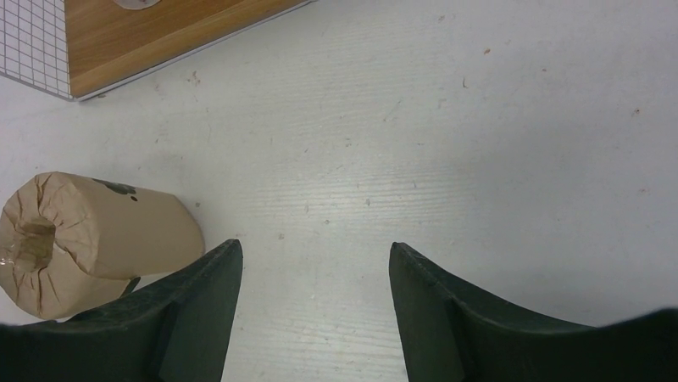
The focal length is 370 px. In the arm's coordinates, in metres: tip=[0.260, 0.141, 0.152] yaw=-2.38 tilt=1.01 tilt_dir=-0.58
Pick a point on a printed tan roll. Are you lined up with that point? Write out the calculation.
Printed tan roll: pixel (88, 233)
Spot straight below the gripper: (383, 244)
Offset right in the picture ≈ -0.177 m
Offset up in the picture ≈ 0.007 m
Picture right, in the arm's axes = (cos(yaw), sin(yaw)) = (cos(-2.38), sin(-2.38)) = (-0.724, -0.690)
Picture up, in the arm's axes = (-sin(yaw), cos(yaw)) = (0.690, -0.724)
Move = offset right × picture right + offset up × picture up = -0.177 × (-0.724, -0.690) + 0.007 × (0.690, -0.724) = (0.133, 0.117) m
Target = tip + move = (0.260, 0.141) + (0.133, 0.117) = (0.393, 0.258) m
Distance to move = √(0.133² + 0.117²) = 0.177 m
Lined up (within 0.02 m)? 0.177 ≥ 0.02, so no
